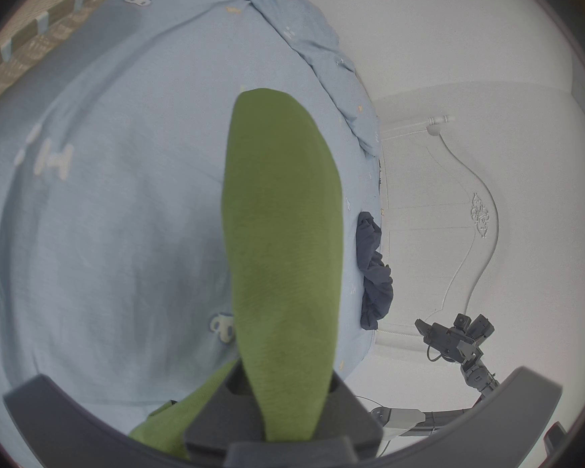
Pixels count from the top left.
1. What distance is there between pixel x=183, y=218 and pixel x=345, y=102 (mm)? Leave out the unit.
633
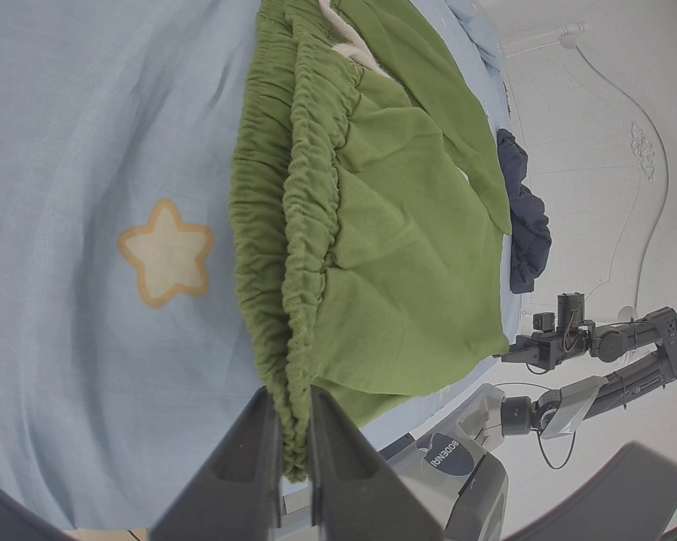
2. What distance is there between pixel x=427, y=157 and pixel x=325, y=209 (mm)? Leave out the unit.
86
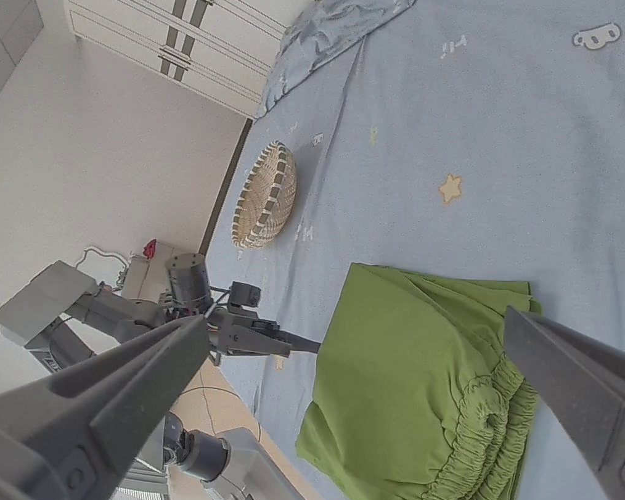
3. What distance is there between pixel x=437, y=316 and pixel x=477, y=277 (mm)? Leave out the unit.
57
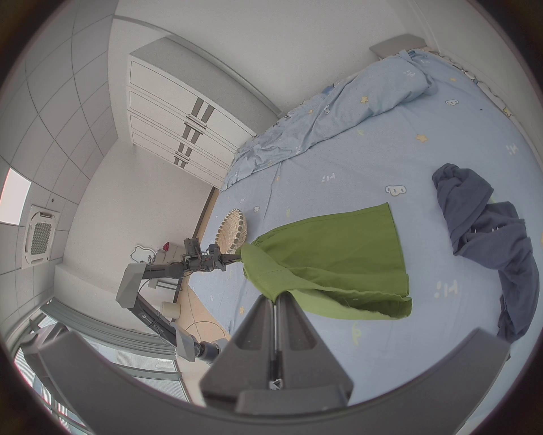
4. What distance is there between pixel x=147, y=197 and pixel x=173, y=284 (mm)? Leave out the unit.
2088
